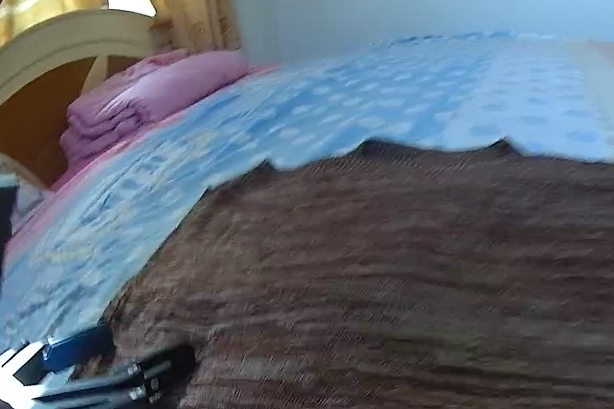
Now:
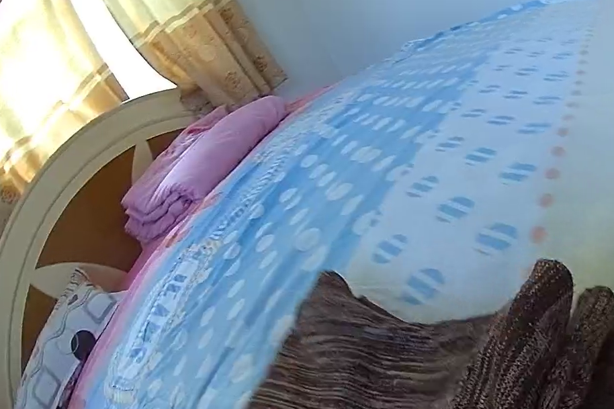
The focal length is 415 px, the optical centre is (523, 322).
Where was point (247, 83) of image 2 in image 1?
[208, 38]
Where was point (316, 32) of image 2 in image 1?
[275, 14]
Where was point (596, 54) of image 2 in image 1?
[591, 75]
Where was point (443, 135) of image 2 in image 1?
[488, 90]
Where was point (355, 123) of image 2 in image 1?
[364, 77]
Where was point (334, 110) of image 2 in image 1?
[325, 69]
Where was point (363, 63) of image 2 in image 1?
[305, 58]
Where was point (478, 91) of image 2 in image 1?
[501, 75]
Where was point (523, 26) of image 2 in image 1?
[507, 48]
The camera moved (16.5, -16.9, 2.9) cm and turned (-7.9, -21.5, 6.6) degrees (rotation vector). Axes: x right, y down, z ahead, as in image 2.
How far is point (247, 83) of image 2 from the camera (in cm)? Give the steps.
Same point in image 1: (208, 38)
Lens distortion: too large to triangulate
Depth by eye ≈ 119.3 cm
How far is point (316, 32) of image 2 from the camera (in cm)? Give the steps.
Same point in image 1: (275, 14)
Lens distortion: too large to triangulate
Depth by eye ≈ 155.9 cm
